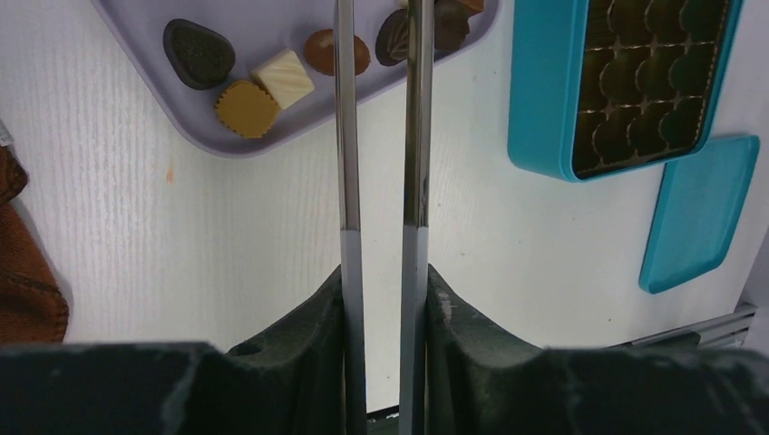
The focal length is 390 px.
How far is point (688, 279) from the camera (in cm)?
51.7
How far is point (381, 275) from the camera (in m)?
0.297
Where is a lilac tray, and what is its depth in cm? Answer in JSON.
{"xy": [265, 26], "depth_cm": 20.9}
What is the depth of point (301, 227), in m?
0.256
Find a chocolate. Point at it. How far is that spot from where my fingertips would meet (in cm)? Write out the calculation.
Where the fingertips would meet: pixel (385, 267), depth ≈ 14.9 cm
Chocolate: pixel (199, 50), depth ≈ 18.5 cm
Forward = object depth - fingertip depth = 18.5 - 14.9 = 3.6 cm
Right of the fingertips ≈ -8.9 cm
Down from the fingertips ≈ -9.9 cm
Total distance = √(forward² + right² + down²) = √(3.6² + (-8.9)² + (-9.9)²) = 13.8 cm
